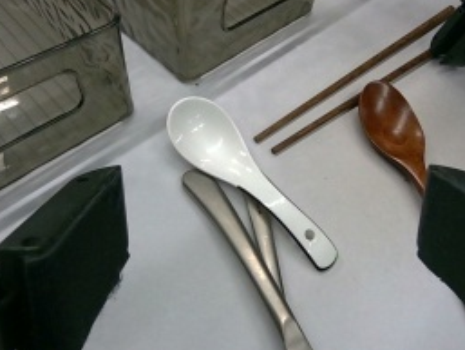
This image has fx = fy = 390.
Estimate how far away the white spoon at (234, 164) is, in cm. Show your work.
Physical size ≈ 13.6 cm
Endpoints: (174, 104), (332, 263)
Size in the image = √((332 - 174)² + (263 - 104)²) = 224 px
Depth = focal length · physical size / size in the image = 390 · 13.6 / 224 = 23.7 cm
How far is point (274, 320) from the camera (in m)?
0.195
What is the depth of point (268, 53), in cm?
32.0
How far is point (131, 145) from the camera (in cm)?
25.8
